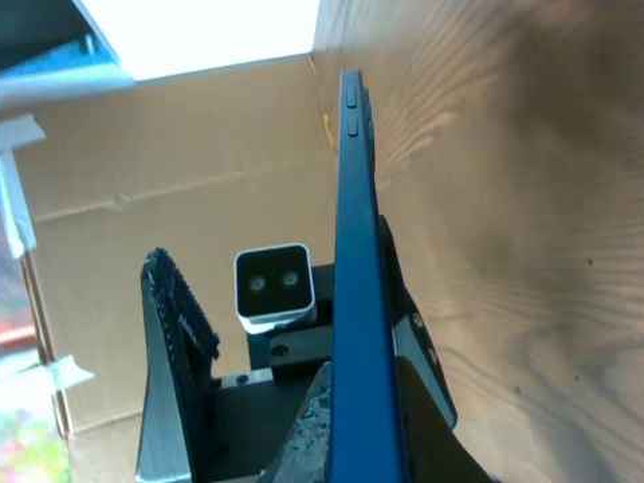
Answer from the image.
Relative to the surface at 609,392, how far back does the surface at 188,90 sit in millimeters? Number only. 560
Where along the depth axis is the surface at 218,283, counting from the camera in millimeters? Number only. 799
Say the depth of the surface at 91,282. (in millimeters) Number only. 786
